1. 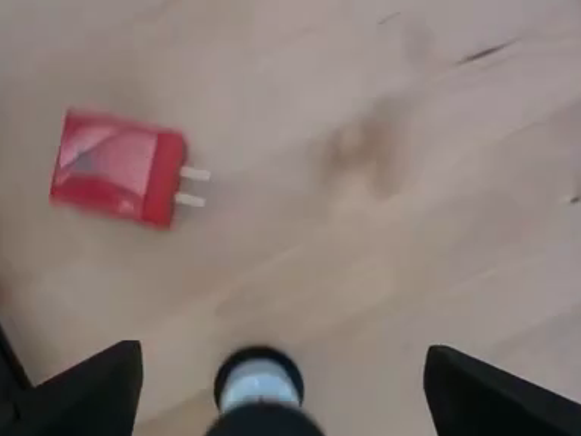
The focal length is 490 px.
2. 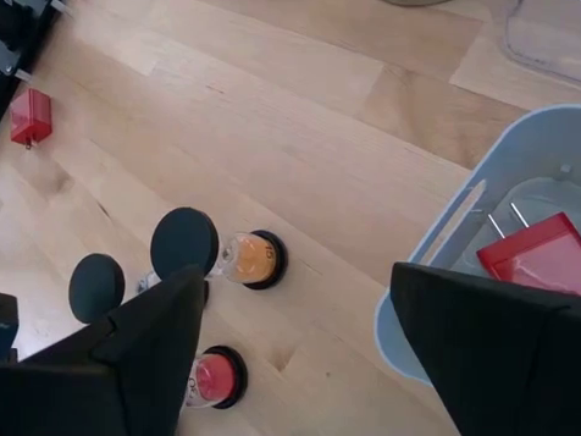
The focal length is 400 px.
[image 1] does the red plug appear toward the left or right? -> left
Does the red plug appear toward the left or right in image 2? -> right
